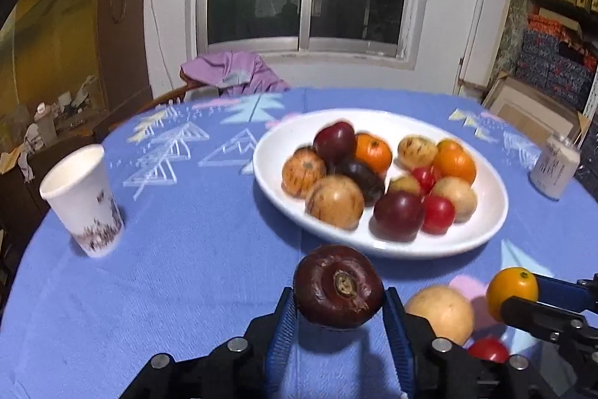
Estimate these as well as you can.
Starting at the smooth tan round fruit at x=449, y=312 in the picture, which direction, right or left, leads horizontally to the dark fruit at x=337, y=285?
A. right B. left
B
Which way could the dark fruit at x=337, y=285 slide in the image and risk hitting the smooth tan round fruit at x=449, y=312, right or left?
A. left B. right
B
